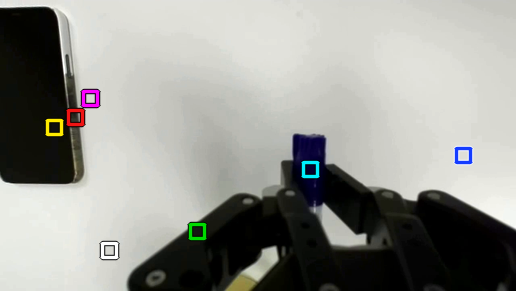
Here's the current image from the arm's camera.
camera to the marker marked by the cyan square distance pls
The range from the camera to the marker marked by the cyan square is 157 millimetres.

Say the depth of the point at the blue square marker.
By my estimate, the point at the blue square marker is 248 millimetres from the camera.

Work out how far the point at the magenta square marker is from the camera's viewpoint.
The depth of the point at the magenta square marker is 255 millimetres.

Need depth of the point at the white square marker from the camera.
The distance between the lens and the point at the white square marker is 278 millimetres.

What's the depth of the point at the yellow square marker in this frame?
The distance from the camera to the point at the yellow square marker is 253 millimetres.

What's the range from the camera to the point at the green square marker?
By my estimate, the point at the green square marker is 101 millimetres from the camera.

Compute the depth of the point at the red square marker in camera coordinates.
From where the picture was taken, the point at the red square marker is about 255 millimetres away.

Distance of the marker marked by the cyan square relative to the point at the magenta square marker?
The straight-line distance between the point at the magenta square marker and the marker marked by the cyan square is 206 millimetres.

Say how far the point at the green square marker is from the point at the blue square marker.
The distance from the point at the green square marker to the point at the blue square marker is 242 millimetres.

